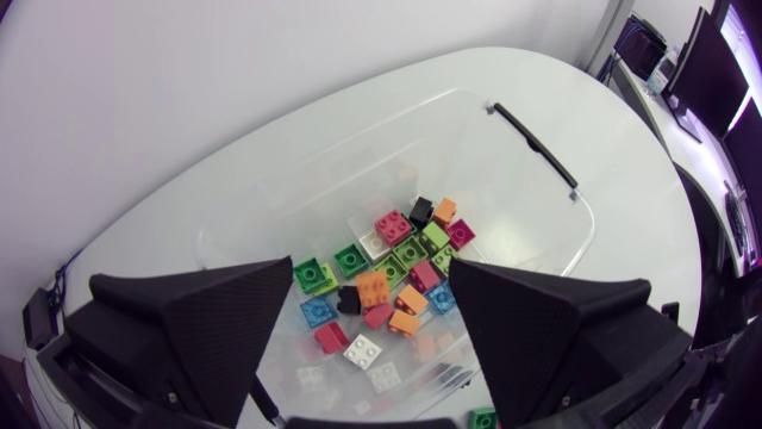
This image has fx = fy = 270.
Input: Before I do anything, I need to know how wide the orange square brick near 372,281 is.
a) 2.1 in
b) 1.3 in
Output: b
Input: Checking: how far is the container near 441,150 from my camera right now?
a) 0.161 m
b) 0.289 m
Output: b
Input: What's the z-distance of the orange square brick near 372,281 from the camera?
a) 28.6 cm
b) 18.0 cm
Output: a
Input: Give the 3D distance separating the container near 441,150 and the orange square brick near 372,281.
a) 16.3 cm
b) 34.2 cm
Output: a
